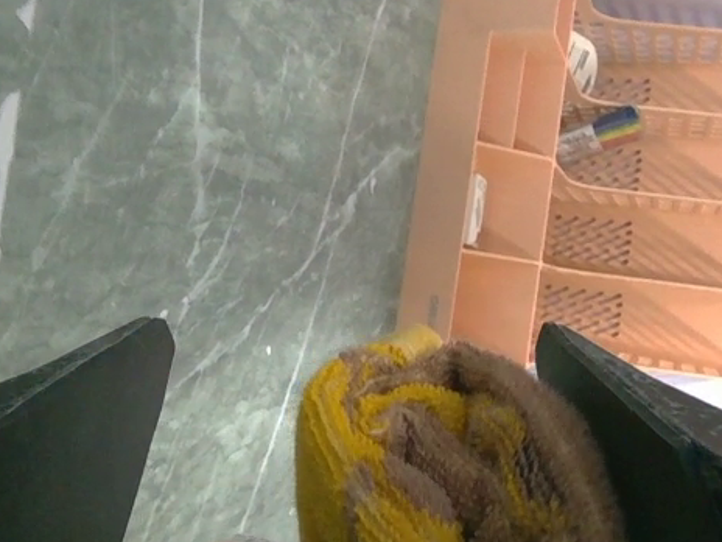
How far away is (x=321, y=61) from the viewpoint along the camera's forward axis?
355 mm

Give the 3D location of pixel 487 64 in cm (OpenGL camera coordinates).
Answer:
(9.3, 15.2, -48.8)

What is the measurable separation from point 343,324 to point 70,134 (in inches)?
9.16

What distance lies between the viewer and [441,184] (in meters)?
0.493

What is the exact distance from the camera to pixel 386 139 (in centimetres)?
44.5

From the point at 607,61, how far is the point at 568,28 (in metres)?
0.204

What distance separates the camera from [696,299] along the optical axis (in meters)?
0.694

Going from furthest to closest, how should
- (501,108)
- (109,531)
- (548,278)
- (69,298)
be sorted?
(548,278), (501,108), (69,298), (109,531)

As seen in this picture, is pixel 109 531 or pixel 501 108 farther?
pixel 501 108

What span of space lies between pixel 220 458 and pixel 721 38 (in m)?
0.609

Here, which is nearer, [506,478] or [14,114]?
[506,478]

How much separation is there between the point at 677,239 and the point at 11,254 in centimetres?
66.3

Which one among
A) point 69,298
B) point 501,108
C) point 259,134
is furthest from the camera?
point 501,108

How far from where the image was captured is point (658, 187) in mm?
700

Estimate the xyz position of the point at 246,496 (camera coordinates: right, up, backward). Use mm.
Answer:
(-58, -114, -345)

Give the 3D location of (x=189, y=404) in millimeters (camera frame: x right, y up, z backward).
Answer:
(-74, -57, -294)

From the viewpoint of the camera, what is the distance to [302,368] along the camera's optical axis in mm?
382

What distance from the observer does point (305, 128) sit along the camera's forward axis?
13.81 inches

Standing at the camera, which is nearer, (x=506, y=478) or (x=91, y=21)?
(x=506, y=478)

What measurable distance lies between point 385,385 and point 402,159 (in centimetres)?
36.3

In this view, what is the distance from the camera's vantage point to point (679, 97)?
0.680 metres

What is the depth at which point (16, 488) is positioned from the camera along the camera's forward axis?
89 millimetres
